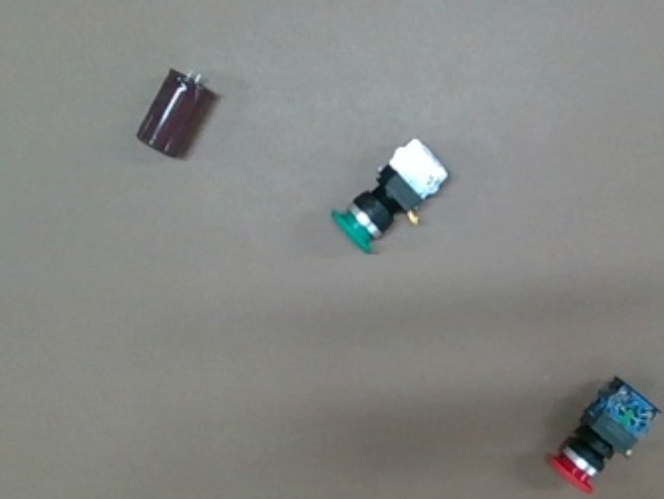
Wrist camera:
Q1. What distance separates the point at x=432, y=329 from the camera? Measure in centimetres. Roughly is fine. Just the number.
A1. 54

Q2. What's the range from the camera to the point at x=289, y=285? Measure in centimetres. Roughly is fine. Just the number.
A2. 54

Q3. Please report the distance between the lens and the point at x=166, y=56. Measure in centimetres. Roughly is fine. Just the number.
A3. 54

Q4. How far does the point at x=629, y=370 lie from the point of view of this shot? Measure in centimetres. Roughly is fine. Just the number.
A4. 52

